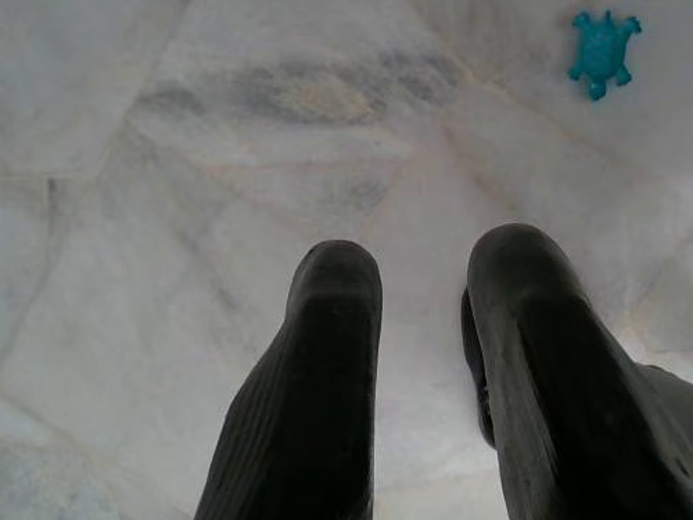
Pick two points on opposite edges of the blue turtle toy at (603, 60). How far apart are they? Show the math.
Actual size ≈ 9.0 cm
Opposite edges: (601, 98), (608, 11)
Apparent size = √((608 - 601)² + (98 - 11)²) = 87 px
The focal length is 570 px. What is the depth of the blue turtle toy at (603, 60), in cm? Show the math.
Distance = focal length × actual size / apparent size = 570 × 9.0 / 87 = 59.0 cm
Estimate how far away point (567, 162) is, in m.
0.62
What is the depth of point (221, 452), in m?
0.06
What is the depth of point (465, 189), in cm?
63.2
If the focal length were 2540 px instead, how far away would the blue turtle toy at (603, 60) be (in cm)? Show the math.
Distance = focal length × actual size / apparent size = 2540 × 9.0 / 87 = 262.8 cm
